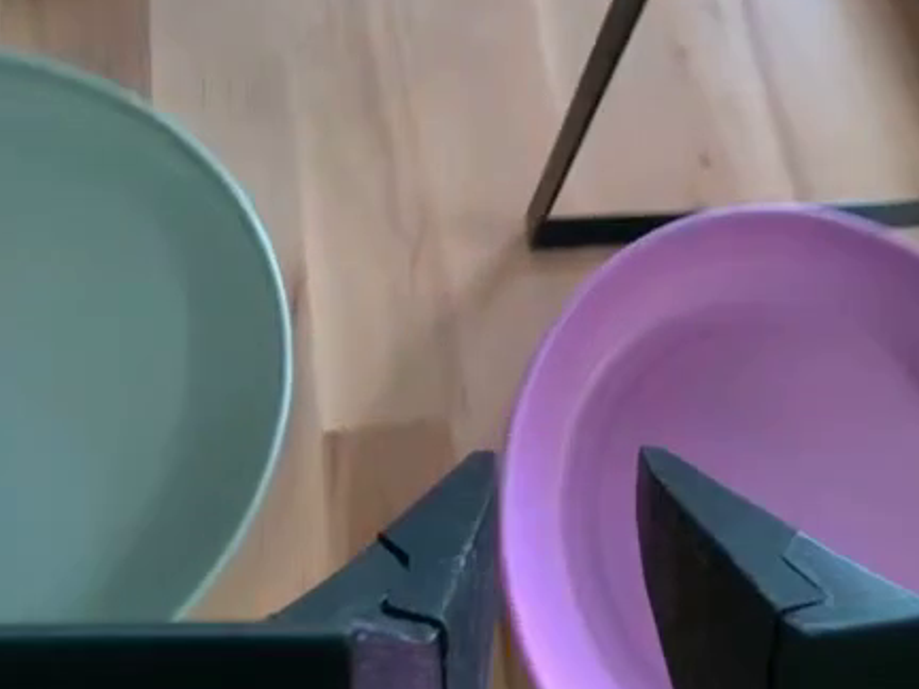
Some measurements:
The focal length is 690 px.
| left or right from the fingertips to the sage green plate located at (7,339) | Left |
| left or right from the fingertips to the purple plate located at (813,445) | Right |
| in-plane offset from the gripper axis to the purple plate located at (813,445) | Right: 9.1 cm; down: 5.1 cm |
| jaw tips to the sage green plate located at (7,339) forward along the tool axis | 8.4 cm |
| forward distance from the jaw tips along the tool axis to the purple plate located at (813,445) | 10.9 cm |
